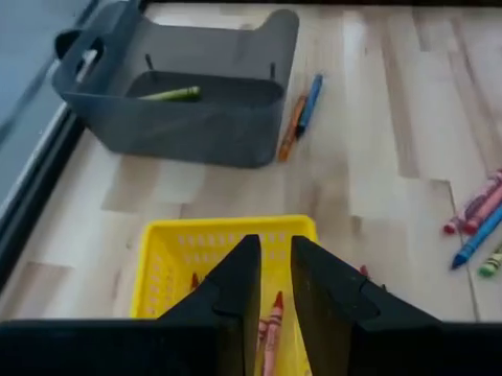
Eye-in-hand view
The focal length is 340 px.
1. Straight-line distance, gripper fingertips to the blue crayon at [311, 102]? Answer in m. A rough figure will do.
0.27 meters
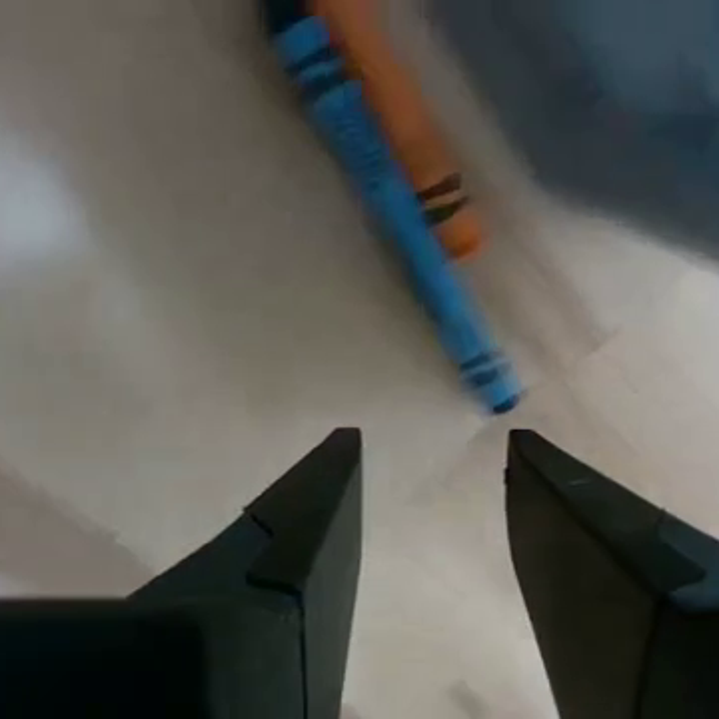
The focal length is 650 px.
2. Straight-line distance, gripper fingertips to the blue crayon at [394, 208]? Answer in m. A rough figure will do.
0.05 meters
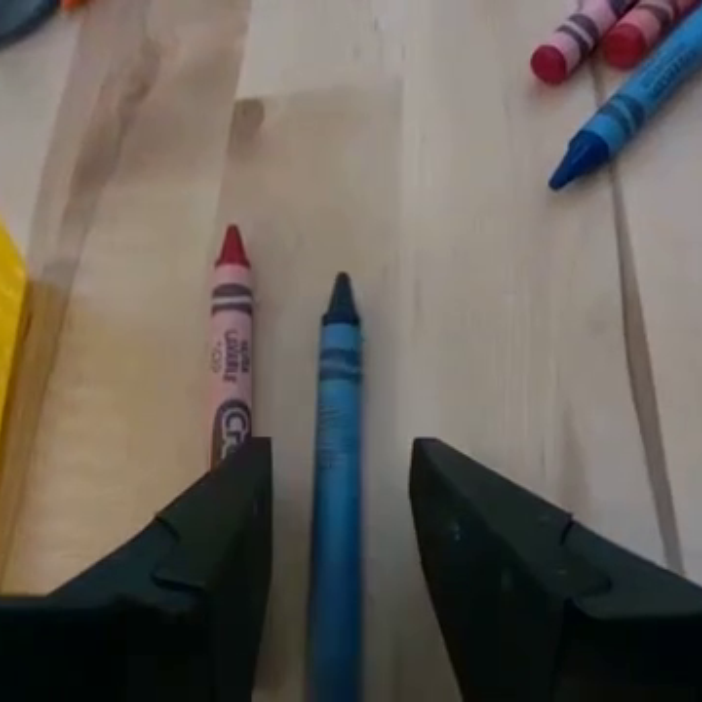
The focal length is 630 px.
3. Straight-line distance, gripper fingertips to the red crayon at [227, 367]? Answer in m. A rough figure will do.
0.03 meters
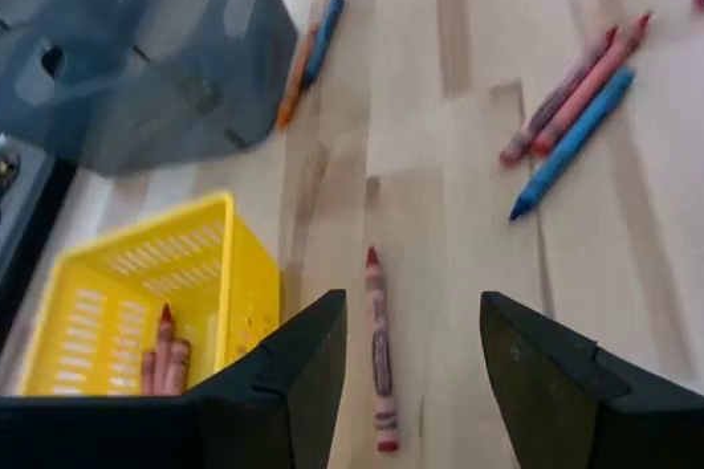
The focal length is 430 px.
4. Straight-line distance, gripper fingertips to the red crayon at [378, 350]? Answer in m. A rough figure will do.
0.09 meters
